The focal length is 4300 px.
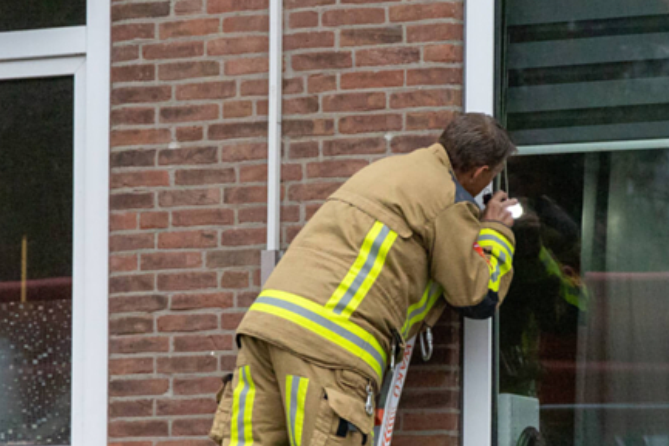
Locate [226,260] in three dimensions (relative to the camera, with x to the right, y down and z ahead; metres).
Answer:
(-0.38, 0.13, 15.30)

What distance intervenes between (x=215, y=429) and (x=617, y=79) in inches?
75.8

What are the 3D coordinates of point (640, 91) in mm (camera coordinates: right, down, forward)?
(1060, -455, 14868)

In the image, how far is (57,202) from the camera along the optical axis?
16140 mm

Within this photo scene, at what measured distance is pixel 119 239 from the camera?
51.3 feet

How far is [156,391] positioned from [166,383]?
5cm

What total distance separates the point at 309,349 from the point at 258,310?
0.30m

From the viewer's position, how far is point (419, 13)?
15.0 metres

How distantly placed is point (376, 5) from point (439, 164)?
128cm

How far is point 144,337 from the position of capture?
15.5 meters

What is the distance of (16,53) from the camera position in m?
16.3

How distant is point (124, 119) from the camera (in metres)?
15.7

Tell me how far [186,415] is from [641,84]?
200 cm

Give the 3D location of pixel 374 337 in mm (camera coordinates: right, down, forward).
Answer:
(129, 368, 13830)

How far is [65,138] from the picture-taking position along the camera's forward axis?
53.1 ft

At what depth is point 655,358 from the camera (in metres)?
14.7

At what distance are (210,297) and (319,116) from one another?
75 cm

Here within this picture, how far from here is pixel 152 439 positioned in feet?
50.2
